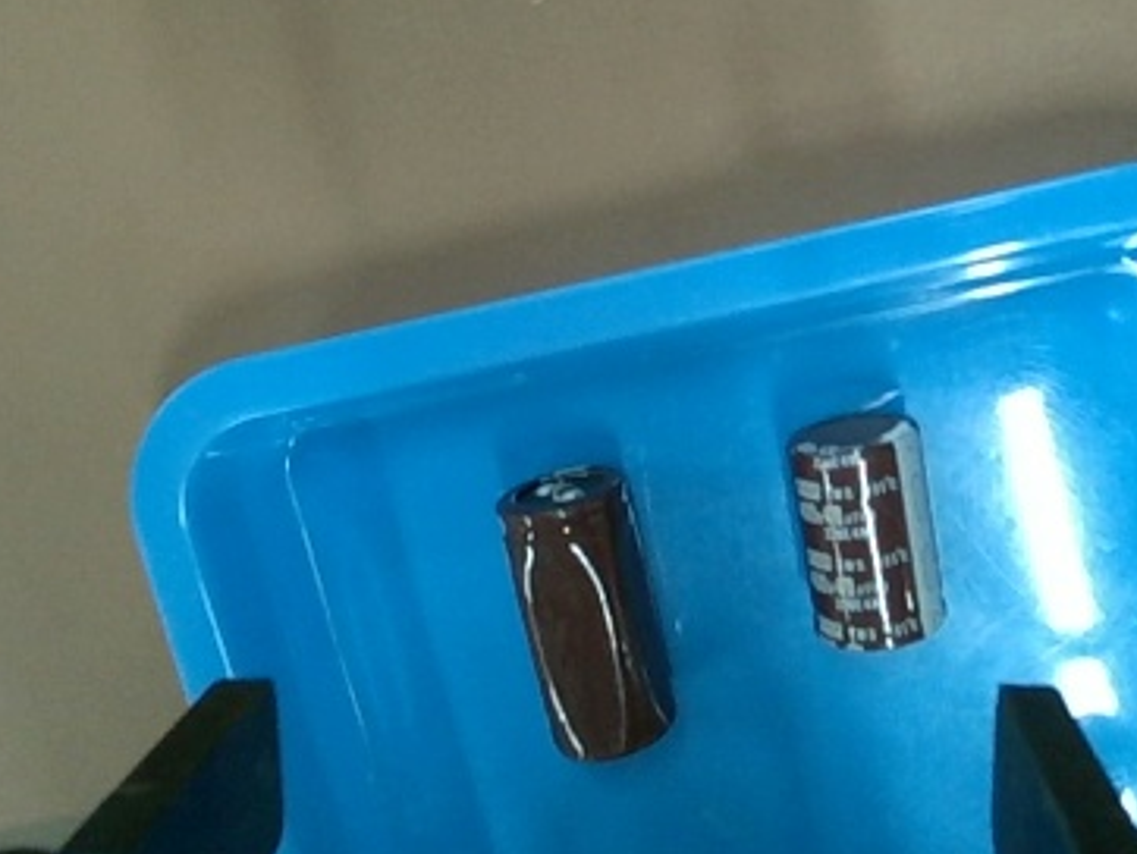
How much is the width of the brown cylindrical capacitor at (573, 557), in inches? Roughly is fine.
1 inch
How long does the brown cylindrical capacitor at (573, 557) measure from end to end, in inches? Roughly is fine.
3 inches
